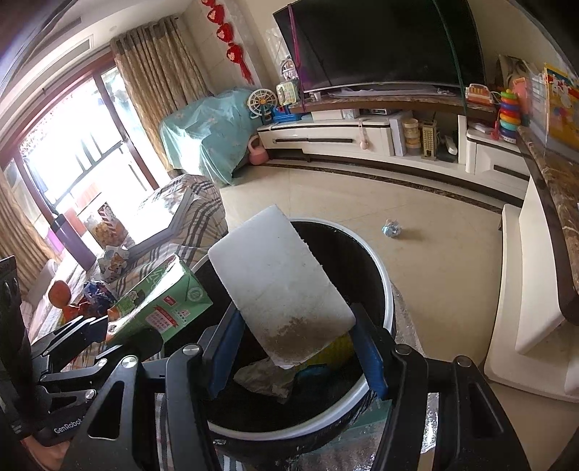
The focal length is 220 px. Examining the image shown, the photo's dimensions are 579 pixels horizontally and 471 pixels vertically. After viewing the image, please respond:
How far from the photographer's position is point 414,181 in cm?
102.9

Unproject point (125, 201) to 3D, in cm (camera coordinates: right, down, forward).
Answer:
(-290.3, -80.7, 297.5)

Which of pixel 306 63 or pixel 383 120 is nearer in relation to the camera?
pixel 383 120

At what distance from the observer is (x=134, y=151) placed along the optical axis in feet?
6.29

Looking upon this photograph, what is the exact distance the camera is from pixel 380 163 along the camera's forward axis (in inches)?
46.22

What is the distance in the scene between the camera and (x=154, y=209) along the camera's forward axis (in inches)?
17.30

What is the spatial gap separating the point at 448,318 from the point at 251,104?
1930mm

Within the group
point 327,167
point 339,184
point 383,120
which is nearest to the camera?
point 383,120

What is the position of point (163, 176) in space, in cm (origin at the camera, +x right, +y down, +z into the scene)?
(-157.4, -86.9, 225.1)

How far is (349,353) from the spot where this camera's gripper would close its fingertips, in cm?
11.1

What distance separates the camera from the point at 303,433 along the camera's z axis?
0.09m

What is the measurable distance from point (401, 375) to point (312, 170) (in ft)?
5.04

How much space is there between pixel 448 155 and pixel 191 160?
1985 millimetres

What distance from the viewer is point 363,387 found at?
3.89 inches

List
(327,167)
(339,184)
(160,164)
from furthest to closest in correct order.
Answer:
(160,164) > (327,167) > (339,184)

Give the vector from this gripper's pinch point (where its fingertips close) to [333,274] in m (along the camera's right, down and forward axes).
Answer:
(0.041, -0.009, 0.105)

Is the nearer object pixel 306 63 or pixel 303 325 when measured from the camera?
pixel 303 325

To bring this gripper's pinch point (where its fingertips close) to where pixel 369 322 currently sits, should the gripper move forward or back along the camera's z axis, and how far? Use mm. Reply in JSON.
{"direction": "back", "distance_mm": 33}

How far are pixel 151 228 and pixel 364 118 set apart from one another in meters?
1.20

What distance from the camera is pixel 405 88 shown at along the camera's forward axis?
86.0 cm

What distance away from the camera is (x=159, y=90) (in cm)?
167.2

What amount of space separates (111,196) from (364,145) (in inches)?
151.89

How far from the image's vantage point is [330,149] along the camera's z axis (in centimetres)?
133.9

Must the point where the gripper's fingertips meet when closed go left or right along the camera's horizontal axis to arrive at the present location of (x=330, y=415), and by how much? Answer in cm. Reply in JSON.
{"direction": "right", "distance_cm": 1.8}

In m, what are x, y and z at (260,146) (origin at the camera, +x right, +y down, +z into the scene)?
(-0.292, -0.887, 1.787)

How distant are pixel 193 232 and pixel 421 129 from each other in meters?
1.16
